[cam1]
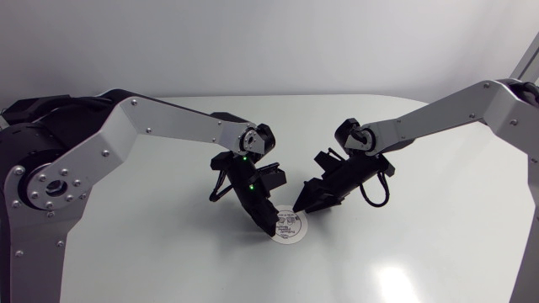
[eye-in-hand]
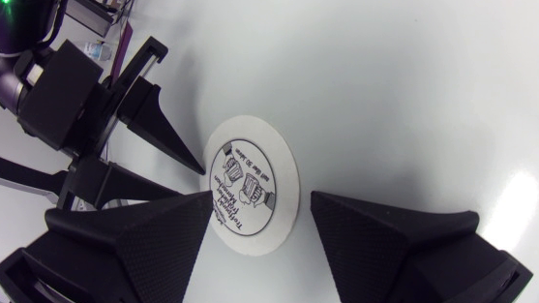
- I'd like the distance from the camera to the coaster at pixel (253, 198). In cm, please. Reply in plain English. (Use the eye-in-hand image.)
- Looks like 14.7 cm.
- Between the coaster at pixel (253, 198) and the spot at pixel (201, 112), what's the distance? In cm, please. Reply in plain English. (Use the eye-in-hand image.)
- Just about 9.3 cm.
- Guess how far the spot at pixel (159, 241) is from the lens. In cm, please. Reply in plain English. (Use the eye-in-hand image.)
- 6.3 cm.
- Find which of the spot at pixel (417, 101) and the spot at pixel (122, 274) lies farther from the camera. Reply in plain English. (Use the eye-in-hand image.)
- The spot at pixel (417, 101) is the farther one.
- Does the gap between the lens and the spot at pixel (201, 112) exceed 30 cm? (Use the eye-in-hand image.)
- no
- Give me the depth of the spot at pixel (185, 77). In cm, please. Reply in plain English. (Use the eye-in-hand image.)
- The camera is 21.6 cm from the spot at pixel (185, 77).
